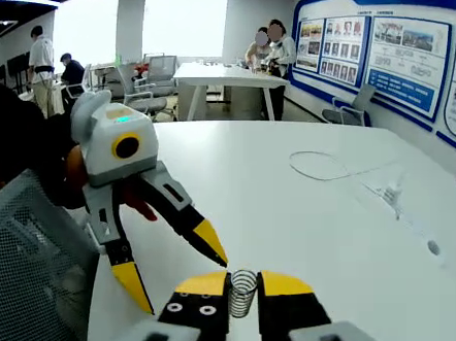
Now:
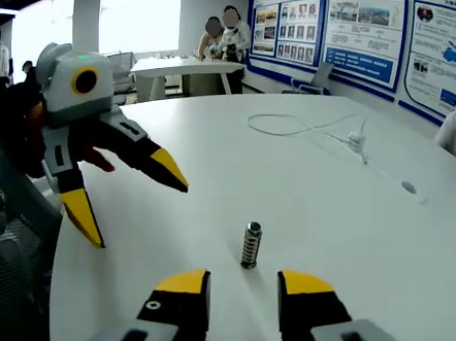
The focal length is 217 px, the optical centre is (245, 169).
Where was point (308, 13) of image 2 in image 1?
[353, 32]
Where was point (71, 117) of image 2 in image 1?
[113, 178]
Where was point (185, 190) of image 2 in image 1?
[224, 265]
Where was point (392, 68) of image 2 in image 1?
[433, 97]
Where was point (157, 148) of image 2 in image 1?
[200, 220]
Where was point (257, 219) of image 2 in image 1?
hidden
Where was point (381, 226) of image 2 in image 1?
[397, 292]
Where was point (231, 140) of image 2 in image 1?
[270, 182]
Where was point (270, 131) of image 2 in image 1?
[310, 173]
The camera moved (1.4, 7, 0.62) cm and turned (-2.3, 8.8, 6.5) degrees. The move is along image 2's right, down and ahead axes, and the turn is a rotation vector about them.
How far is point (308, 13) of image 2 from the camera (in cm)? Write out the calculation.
Match in image 1: (353, 32)
Lens distortion: too large to triangulate
Depth: about 250.8 cm
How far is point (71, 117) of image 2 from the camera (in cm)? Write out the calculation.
Match in image 1: (113, 178)
Lens distortion: too large to triangulate
Depth: about 16.0 cm
